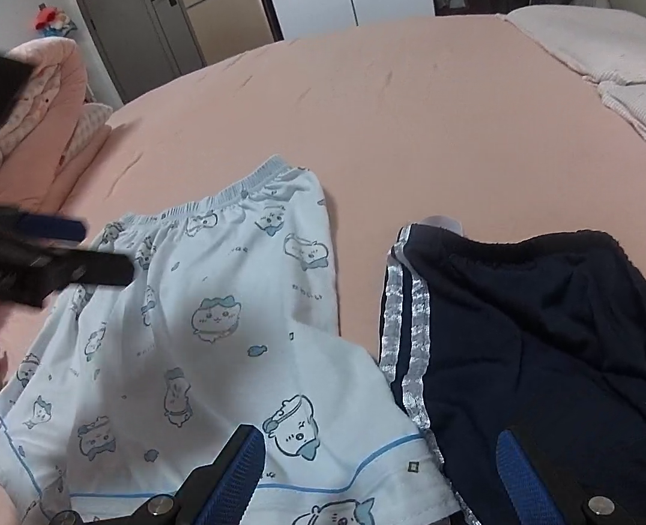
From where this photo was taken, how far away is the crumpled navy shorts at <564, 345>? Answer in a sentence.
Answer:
That's 17.1cm.
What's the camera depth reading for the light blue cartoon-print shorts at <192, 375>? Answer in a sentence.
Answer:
The depth is 24.7cm.
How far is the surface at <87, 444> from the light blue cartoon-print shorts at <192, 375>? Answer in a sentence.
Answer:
That's roughly 12.2cm.
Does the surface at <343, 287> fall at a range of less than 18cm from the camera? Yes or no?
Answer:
No
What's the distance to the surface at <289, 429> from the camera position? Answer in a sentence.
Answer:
Its depth is about 19.4cm.
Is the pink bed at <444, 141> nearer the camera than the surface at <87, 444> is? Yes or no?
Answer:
No
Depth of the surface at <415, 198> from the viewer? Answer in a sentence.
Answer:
The surface at <415, 198> sits about 31.2cm away.
